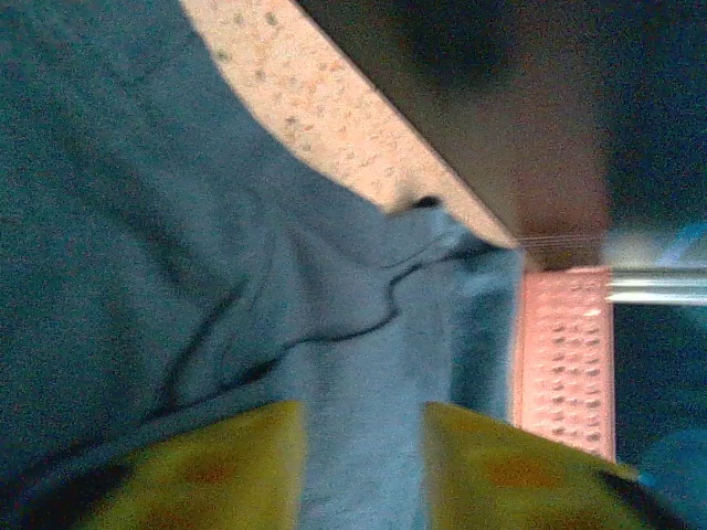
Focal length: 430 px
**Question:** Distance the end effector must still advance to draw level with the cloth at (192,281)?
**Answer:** approx. 0.008 metres

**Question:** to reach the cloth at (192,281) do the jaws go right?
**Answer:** no

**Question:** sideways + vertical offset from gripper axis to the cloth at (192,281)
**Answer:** left: 0.034 metres, up: 0.030 metres

